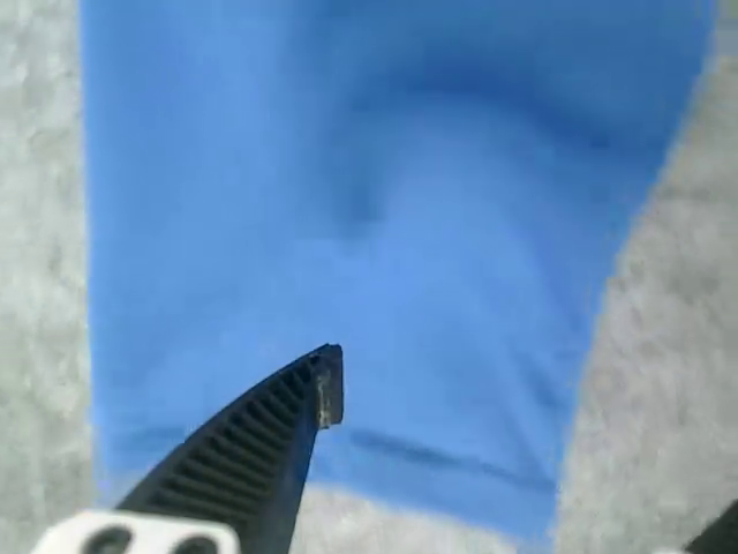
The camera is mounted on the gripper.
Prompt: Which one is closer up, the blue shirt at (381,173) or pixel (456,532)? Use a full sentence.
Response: Measured from the camera, the closer of the blue shirt at (381,173) and pixel (456,532) is the blue shirt at (381,173).

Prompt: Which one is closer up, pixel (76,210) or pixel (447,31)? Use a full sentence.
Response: Measured from the camera, the closer of pixel (76,210) and pixel (447,31) is pixel (447,31).

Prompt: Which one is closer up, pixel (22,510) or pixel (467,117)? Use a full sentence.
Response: Measured from the camera, the closer of pixel (22,510) and pixel (467,117) is pixel (467,117).

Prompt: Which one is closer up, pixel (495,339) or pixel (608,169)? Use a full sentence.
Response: Measured from the camera, the closer of pixel (495,339) and pixel (608,169) is pixel (608,169).

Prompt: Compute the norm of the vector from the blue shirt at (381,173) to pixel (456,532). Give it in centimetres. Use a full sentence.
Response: The estimated distance from pixel (456,532) to the blue shirt at (381,173) is 15.5 cm.

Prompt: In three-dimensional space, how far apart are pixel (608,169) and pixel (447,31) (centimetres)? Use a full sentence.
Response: The segment joining pixel (608,169) and pixel (447,31) has a length of 6.2 cm.

